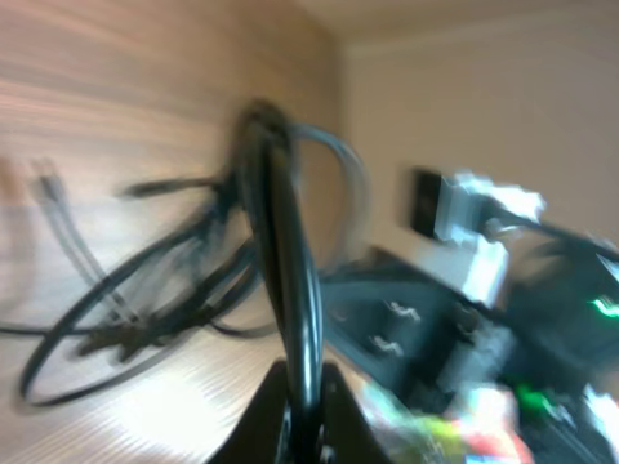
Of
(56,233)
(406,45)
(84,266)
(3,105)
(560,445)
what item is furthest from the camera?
(406,45)

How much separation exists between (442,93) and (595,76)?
0.272 metres

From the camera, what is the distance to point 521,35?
0.809 meters

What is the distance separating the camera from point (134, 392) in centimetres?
41.1

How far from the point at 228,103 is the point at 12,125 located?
28.6 centimetres

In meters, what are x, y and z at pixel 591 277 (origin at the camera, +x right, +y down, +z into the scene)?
(0.166, 0.027, 0.244)

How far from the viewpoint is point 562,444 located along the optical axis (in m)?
0.265

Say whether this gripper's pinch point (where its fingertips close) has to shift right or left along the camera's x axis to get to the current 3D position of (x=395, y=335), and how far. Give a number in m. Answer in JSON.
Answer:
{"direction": "right", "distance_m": 0.047}

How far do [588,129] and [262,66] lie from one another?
0.620 m

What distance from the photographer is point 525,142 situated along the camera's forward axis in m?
0.831

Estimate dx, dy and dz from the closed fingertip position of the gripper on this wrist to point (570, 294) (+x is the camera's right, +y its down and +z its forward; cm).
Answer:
(15.9, 0.4, 15.6)

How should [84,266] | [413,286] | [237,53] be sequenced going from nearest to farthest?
[413,286] < [84,266] < [237,53]

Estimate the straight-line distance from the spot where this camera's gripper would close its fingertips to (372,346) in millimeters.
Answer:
137

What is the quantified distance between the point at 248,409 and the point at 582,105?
928mm

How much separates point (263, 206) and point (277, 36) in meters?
0.652

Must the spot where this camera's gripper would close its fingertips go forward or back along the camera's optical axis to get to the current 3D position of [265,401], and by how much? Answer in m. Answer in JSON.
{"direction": "back", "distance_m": 0.024}

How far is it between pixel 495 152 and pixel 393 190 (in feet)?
0.735

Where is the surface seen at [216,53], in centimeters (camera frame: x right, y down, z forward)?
(-11.9, -22.7, 52.9)

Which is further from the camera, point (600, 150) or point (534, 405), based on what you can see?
point (600, 150)

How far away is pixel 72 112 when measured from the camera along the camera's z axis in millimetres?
353

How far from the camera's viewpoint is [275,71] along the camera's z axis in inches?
26.15

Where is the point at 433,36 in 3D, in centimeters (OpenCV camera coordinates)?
(26.0, -40.8, 87.1)

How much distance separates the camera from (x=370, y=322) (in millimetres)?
224

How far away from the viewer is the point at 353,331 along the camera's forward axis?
22.2 cm

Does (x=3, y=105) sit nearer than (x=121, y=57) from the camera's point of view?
Yes

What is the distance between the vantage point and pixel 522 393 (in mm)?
275

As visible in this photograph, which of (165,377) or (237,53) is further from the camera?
(237,53)
